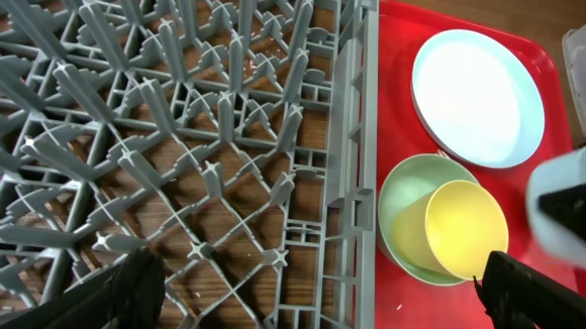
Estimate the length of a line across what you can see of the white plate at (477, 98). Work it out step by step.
Actual size: about 18.2 cm
Edges: (422, 46), (531, 155)
Size in pixels = sqrt((531 - 422)^2 + (155 - 46)^2) = 154 px
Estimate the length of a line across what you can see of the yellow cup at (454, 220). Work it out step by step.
Actual size: about 7.7 cm
Edges: (440, 271), (465, 181)
Size in pixels = sqrt((465 - 440)^2 + (271 - 181)^2) = 93 px
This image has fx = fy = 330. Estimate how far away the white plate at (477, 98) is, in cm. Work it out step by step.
Distance from the camera = focal length * actual size / size in pixels = 330 * 18.2 / 154 = 39.0 cm
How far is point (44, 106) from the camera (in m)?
0.271
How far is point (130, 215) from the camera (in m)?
0.275
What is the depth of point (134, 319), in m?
0.083
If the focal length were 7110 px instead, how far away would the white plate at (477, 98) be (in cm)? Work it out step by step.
Distance from the camera = focal length * actual size / size in pixels = 7110 * 18.2 / 154 = 840.3 cm
